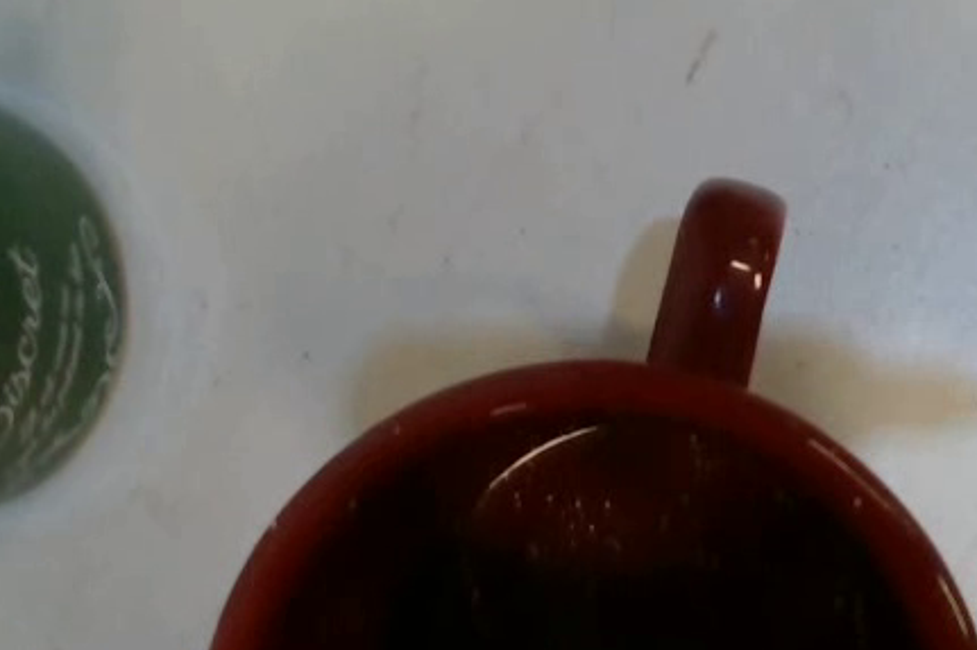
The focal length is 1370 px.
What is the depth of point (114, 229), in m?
0.250
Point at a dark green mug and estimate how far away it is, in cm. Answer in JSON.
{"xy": [21, 327], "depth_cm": 20.9}
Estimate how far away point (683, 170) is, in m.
0.247
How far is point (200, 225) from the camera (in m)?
0.250
